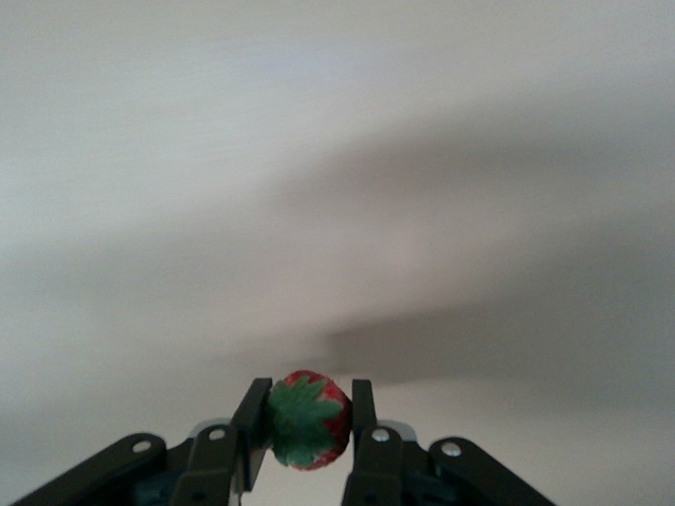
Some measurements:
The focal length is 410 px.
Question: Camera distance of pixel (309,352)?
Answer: 0.194 meters, roughly.

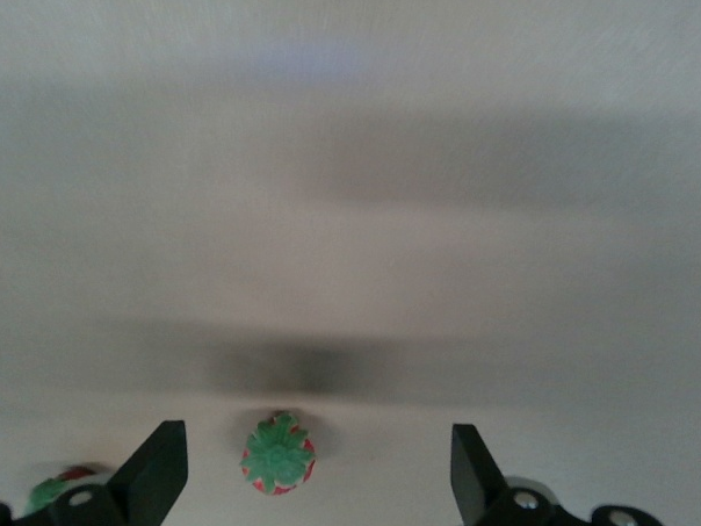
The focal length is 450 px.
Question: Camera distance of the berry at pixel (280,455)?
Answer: 0.192 meters, roughly.

